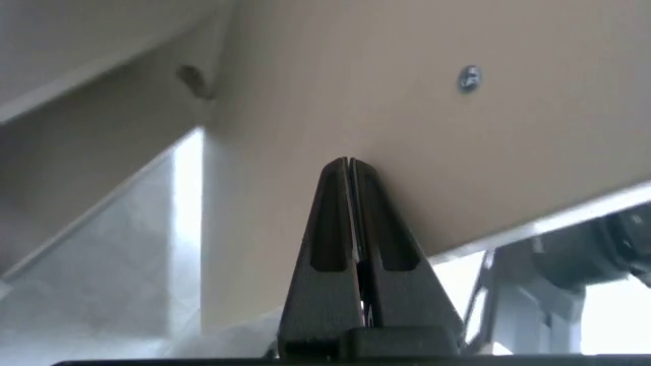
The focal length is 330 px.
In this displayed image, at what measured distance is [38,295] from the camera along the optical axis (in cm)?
52.0

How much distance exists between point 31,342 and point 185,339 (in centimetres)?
22.6

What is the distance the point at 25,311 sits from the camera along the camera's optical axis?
0.508 m

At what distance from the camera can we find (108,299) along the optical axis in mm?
571

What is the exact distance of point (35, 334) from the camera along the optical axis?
508 millimetres

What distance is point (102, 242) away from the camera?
58.0 centimetres

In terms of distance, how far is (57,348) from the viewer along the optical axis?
51.9 cm

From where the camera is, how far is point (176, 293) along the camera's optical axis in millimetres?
640

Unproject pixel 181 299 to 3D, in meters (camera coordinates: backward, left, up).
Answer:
(-0.637, 0.277, -0.215)

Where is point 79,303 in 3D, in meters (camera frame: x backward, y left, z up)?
(-0.547, 0.409, -0.192)

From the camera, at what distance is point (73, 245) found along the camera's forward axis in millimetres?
558

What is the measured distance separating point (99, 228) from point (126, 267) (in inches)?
3.34

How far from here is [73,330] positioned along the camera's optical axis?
0.535 metres

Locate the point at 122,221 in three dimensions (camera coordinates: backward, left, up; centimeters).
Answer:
(-60.4, 37.2, -6.1)

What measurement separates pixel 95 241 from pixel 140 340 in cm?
19.2
